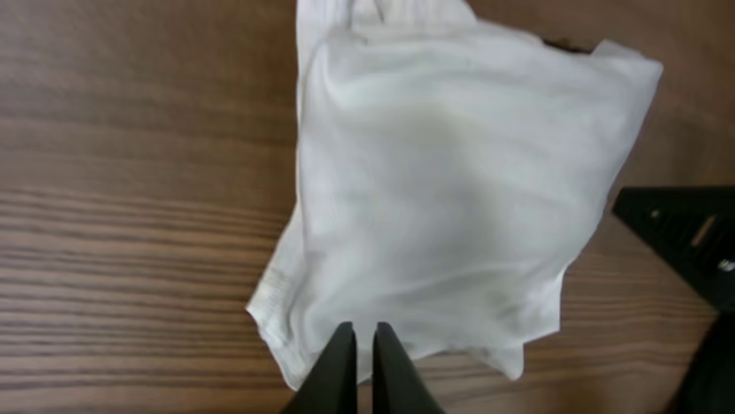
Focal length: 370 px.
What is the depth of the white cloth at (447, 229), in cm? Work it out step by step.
Actual size ≈ 19.9 cm
Opposite edges: (427, 354), (482, 21)
Size in pixels = √((482 − 427)² + (354 − 21)²) = 338 px
Depth = focal length × actual size / size in pixels = 370 × 19.9 / 338 = 21.8 cm
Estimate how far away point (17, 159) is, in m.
0.157
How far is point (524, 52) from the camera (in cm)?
19.1
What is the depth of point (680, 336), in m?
0.420
